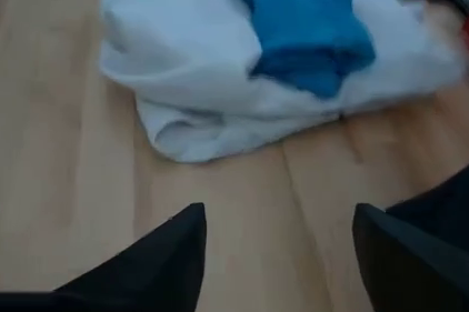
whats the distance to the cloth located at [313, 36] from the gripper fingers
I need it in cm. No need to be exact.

about 25 cm

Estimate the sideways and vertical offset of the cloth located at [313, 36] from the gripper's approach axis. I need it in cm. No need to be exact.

right 5 cm and up 4 cm

